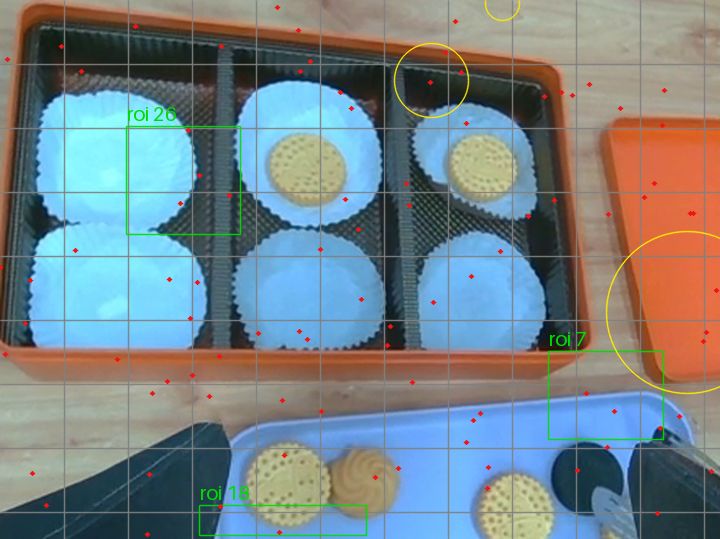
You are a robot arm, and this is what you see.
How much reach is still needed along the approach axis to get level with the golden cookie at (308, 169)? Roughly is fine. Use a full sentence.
The axial distance from the jaws to the golden cookie at (308, 169) is 289 mm.
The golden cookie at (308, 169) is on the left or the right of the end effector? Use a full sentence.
To line up with the golden cookie at (308, 169), the gripper must shift left.
